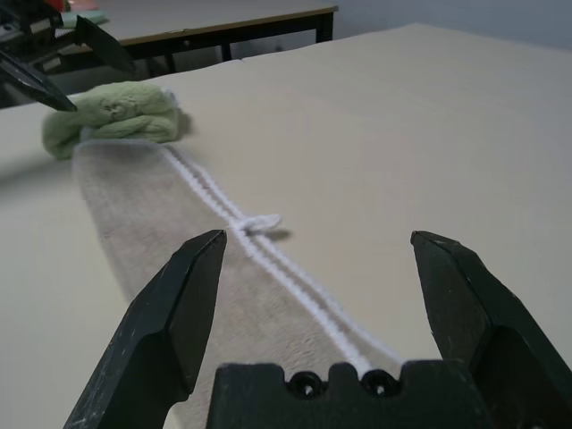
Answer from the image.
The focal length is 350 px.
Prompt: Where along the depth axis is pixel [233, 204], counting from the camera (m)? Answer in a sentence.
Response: The range from the camera to pixel [233, 204] is 0.362 meters.

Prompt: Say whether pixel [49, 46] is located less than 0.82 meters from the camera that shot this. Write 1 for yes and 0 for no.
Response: 1

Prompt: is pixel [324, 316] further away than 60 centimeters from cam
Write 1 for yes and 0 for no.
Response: 0

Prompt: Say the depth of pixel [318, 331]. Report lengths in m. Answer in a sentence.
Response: Pixel [318, 331] is at a depth of 0.248 meters.

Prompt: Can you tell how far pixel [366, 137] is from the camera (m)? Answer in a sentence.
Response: Pixel [366, 137] has a depth from the camera of 0.490 meters.

